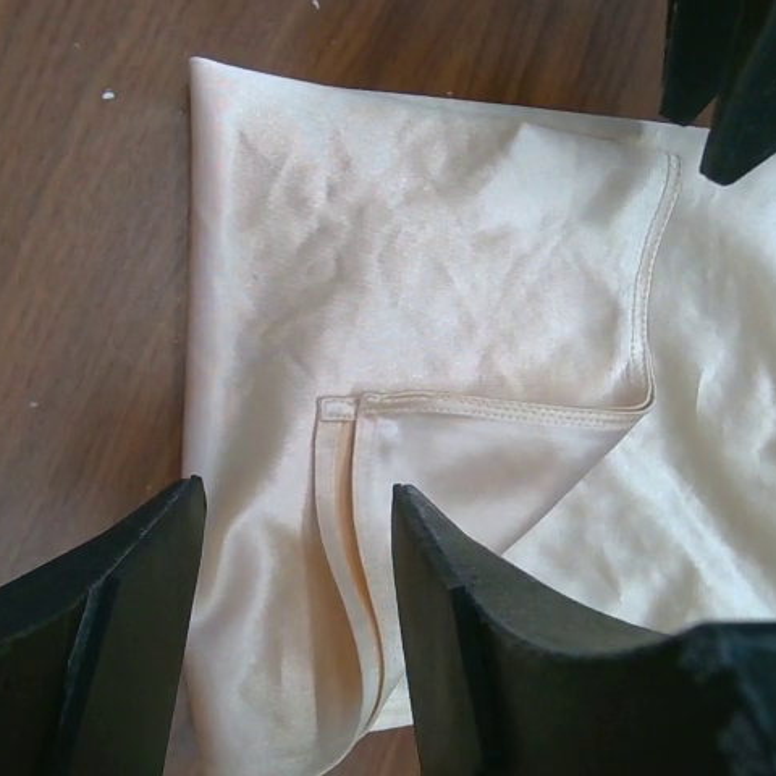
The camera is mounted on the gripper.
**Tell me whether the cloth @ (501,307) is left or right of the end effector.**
right

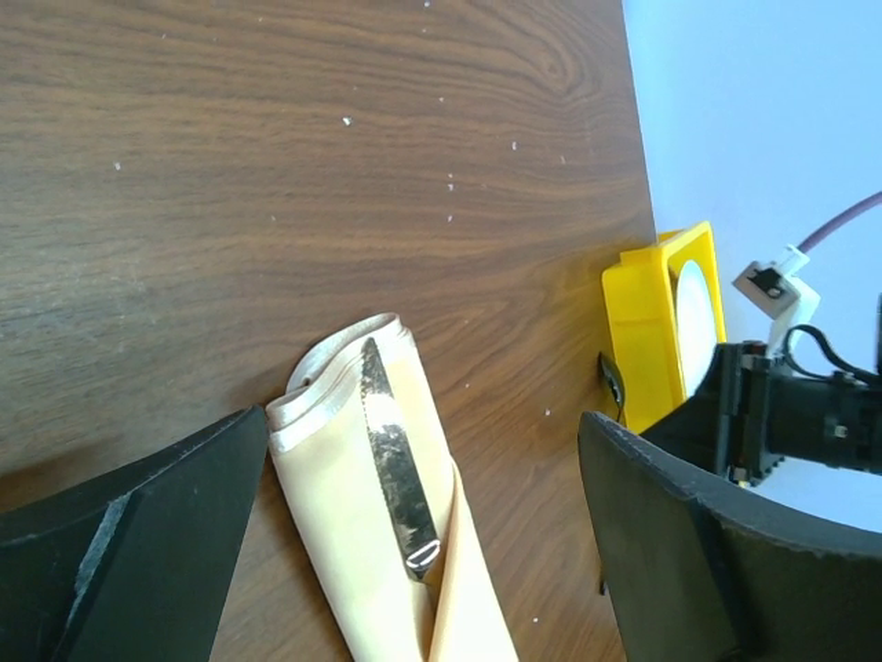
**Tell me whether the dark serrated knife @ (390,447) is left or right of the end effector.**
left

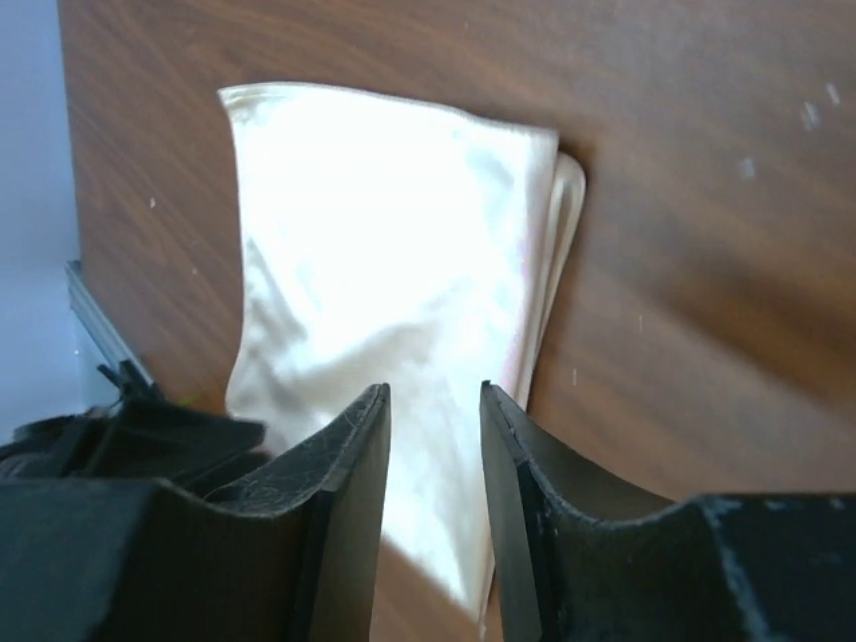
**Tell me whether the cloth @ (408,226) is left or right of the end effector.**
left

